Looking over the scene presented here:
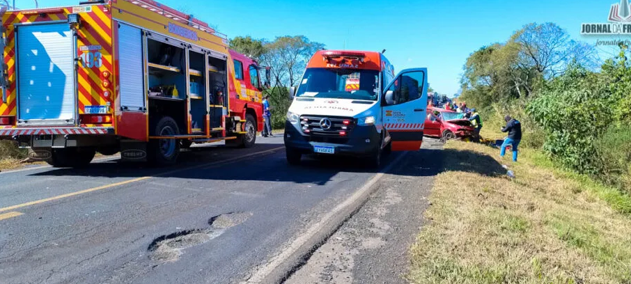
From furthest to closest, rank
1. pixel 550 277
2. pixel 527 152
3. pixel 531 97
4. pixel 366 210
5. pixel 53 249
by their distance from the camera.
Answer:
pixel 531 97, pixel 527 152, pixel 366 210, pixel 53 249, pixel 550 277

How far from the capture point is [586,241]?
4401 mm

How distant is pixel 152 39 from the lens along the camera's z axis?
825cm

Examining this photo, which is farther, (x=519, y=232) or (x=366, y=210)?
(x=366, y=210)

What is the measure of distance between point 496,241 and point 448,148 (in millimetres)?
10240

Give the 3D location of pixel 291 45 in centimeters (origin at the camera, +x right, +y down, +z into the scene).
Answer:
(-230, -931, 4028)

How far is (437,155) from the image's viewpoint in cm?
1223

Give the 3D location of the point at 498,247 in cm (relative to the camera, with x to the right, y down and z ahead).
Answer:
(169, 97, 381)

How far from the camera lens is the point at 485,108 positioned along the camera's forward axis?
41.3m

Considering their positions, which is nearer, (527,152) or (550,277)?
(550,277)

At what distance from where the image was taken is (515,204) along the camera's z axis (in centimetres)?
601

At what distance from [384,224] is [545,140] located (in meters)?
10.6

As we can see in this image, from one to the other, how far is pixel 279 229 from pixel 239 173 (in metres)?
3.64

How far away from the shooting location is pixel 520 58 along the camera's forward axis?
39.7 metres

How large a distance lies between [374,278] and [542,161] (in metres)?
11.0

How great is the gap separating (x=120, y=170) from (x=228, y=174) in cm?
219

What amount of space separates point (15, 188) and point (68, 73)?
2.17 m

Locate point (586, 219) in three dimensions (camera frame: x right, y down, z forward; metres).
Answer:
(3.92, 1.13, 5.94)

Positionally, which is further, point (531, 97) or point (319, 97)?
point (531, 97)

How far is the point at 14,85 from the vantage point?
7.60m

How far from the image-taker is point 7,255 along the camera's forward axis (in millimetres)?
3676

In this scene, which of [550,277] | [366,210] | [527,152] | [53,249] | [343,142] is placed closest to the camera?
[550,277]

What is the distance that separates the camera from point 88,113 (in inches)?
289
